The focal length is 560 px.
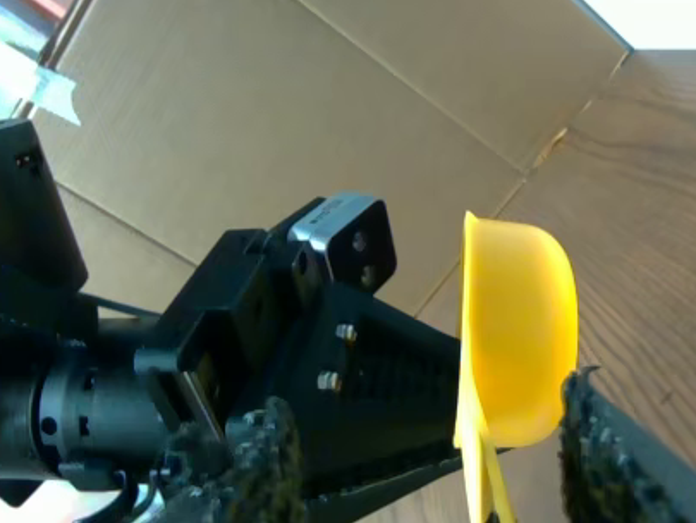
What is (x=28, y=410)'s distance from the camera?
189 millimetres

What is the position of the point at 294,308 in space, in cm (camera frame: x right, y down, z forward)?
(-1.6, 1.5, 18.3)

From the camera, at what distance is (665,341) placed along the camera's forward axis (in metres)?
0.393

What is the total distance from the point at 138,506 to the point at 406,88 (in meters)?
0.640

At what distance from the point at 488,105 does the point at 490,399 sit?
67.9cm

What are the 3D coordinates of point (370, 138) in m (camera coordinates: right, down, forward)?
(0.032, -0.167, 0.753)

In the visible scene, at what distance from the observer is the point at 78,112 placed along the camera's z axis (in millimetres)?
746

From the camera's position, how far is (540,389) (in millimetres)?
119

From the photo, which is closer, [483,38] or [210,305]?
[210,305]

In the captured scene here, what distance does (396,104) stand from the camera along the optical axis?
73.5cm

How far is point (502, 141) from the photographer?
0.751 meters

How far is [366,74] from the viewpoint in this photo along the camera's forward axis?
28.40 inches

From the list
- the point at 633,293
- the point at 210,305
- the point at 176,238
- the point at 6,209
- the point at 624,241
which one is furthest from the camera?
the point at 176,238

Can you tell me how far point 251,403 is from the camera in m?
0.160

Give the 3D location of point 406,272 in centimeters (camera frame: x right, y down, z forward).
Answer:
(8.9, 1.6, 82.4)

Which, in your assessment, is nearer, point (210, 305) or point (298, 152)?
point (210, 305)

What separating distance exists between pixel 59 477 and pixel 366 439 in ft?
0.346

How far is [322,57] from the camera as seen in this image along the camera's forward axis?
0.715 m

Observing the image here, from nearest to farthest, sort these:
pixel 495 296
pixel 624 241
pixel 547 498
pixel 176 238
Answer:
pixel 495 296, pixel 547 498, pixel 624 241, pixel 176 238

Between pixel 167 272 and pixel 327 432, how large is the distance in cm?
72.3

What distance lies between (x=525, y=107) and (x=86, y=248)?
0.637 m

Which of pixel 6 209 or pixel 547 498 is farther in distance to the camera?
pixel 547 498

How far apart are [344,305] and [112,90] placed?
66.6 cm
